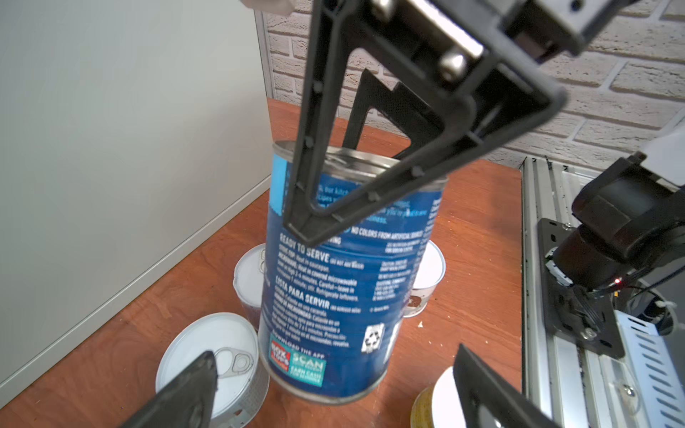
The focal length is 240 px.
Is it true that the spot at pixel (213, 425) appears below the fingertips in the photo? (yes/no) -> Yes.
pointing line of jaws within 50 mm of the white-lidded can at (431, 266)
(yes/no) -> No.
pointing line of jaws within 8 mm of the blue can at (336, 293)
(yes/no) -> No.
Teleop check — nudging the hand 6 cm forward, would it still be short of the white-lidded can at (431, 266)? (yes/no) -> Yes.
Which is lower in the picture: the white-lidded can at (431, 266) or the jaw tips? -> In the picture, the jaw tips appear lower than the white-lidded can at (431, 266).
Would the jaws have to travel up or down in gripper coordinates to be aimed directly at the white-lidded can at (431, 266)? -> The gripper should go down.
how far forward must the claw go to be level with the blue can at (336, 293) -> 1.6 cm in the pointing direction.
